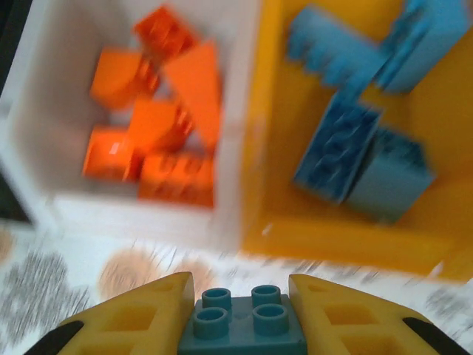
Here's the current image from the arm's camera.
Prompt: If the gripper stays where it is, which is farther from its fingertips, the brick at pixel [243, 327] or the orange-yellow bin at pixel [333, 240]?
Response: the orange-yellow bin

Prompt: which is closer to the gripper fingertips, the orange bricks at pixel [155, 126] or the white bin at pixel [148, 215]?
Response: the white bin

Prompt: Given a maximum fingertip travel of 0.2 m, is the blue bricks at pixel [355, 151] within reach of the gripper? True or false?
Response: true

